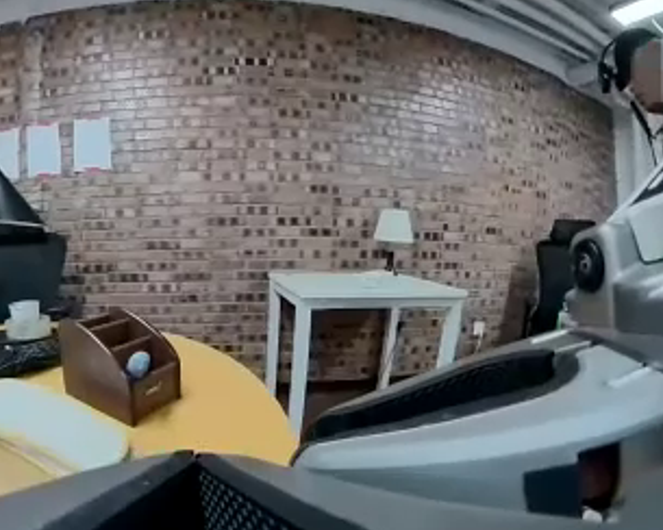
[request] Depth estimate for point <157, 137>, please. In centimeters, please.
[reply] 153.0 cm.
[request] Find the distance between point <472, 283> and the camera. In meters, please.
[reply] 2.404 m.
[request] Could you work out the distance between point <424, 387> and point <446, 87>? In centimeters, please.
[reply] 253.5 cm.
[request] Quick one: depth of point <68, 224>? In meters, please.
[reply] 1.363 m.
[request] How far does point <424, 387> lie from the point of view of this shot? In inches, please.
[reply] 5.2 in.
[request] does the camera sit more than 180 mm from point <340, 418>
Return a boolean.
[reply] False
